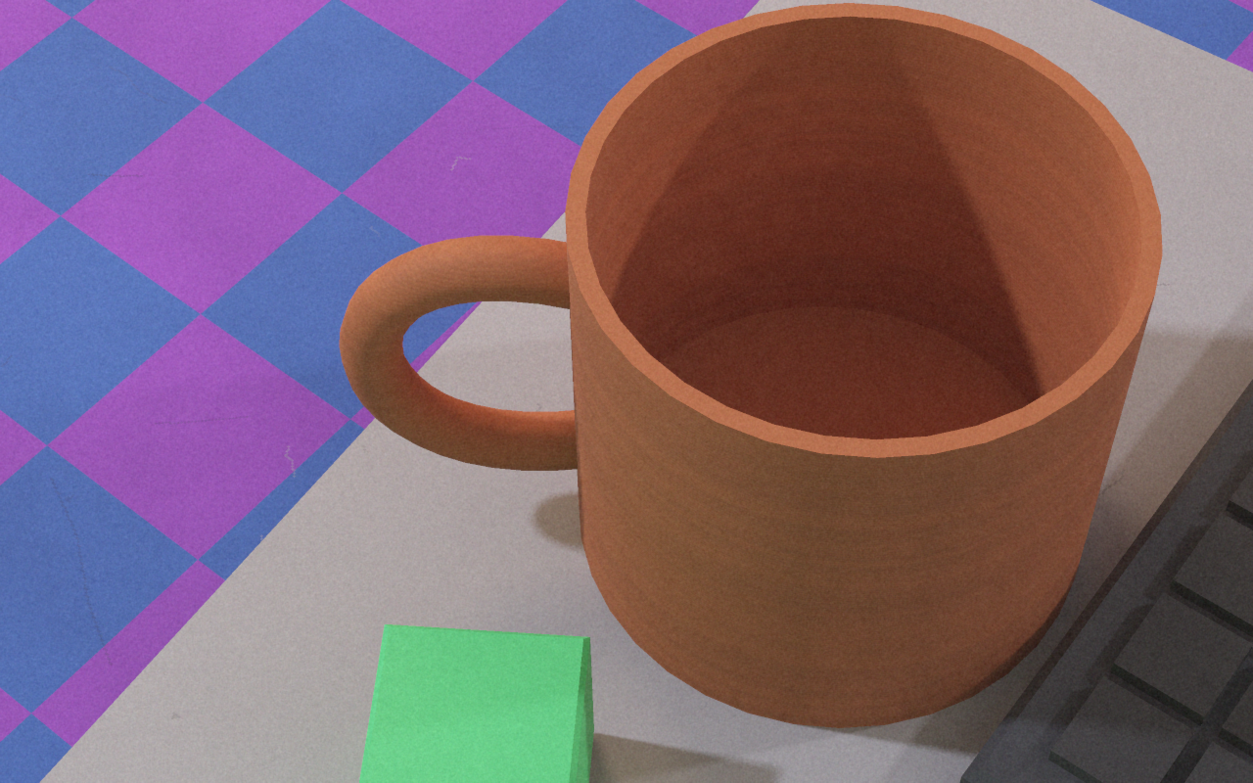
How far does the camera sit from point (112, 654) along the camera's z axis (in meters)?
0.38

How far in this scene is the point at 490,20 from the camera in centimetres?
47.0

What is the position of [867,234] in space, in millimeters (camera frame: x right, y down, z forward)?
(42, -27, 402)

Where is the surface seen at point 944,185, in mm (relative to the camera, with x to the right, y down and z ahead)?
(53, -35, 385)

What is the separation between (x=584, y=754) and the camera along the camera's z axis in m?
0.35

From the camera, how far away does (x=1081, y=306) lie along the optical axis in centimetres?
37.2

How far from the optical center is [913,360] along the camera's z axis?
412 millimetres

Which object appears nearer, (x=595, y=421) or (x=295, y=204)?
(x=595, y=421)

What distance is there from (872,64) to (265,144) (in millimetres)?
137

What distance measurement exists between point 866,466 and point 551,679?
63 millimetres

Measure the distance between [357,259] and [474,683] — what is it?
0.12 metres

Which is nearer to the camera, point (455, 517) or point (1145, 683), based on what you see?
point (1145, 683)

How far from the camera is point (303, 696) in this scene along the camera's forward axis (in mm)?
377

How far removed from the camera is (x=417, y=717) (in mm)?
339

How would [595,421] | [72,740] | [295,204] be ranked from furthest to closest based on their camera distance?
[295,204] → [72,740] → [595,421]

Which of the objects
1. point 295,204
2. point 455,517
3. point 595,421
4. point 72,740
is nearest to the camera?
point 595,421

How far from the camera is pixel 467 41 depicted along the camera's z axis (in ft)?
1.53

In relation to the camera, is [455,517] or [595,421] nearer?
[595,421]

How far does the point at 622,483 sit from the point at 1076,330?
0.08m

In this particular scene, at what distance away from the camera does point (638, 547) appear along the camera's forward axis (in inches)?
14.06

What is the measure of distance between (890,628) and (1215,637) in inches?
2.16

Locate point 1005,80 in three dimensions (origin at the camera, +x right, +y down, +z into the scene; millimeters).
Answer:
(59, -49, 360)
